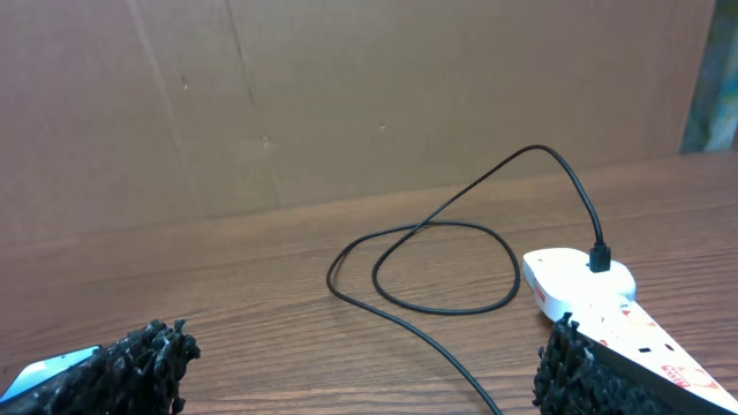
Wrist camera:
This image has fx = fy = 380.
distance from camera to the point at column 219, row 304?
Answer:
The camera is 16.8 inches from the point at column 219, row 304.
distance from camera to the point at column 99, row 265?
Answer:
The camera is 22.2 inches from the point at column 99, row 265.
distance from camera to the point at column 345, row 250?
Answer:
The camera is 19.0 inches from the point at column 345, row 250.
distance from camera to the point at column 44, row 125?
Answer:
The camera is 23.6 inches from the point at column 44, row 125.
